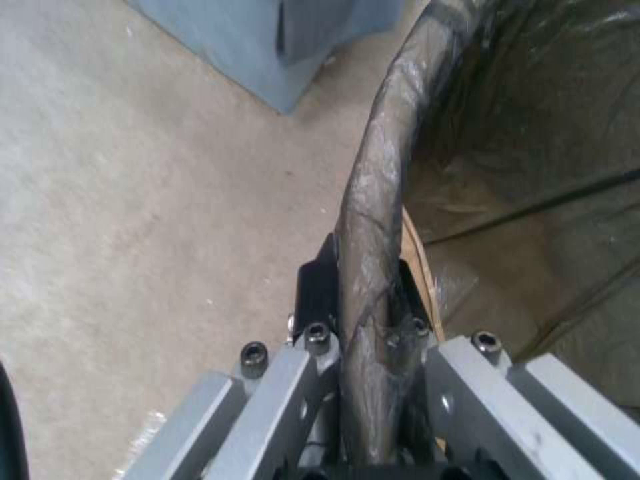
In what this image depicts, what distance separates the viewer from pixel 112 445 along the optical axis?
31.6cm

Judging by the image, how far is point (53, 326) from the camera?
0.339 meters

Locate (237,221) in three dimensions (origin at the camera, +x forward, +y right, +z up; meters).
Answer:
(0.404, -0.103, 0.021)

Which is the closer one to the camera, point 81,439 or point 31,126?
point 81,439

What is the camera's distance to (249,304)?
1.236 feet

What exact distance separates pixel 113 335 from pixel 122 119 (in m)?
0.216

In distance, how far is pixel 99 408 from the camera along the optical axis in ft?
1.062

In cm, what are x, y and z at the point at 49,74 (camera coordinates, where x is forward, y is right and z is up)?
(42.9, -36.5, 17.2)

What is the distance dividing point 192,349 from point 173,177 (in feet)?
0.549

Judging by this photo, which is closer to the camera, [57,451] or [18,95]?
[57,451]

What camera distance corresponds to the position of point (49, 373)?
326 millimetres

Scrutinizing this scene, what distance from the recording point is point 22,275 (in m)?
0.349

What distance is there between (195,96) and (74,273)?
22.6cm

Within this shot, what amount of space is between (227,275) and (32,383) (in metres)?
0.205

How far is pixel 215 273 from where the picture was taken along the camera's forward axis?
382 mm

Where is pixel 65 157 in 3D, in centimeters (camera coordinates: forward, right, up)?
(39.6, -31.6, 8.1)

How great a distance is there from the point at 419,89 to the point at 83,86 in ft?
1.594

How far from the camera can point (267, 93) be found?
444mm

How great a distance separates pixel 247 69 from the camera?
0.432 meters

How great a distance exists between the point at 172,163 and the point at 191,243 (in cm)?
9.1
